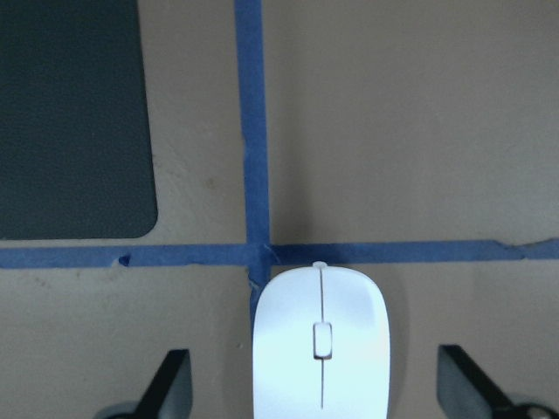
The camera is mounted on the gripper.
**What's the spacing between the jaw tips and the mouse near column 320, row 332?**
The mouse near column 320, row 332 is located 1.0 cm from the end effector's fingertips.

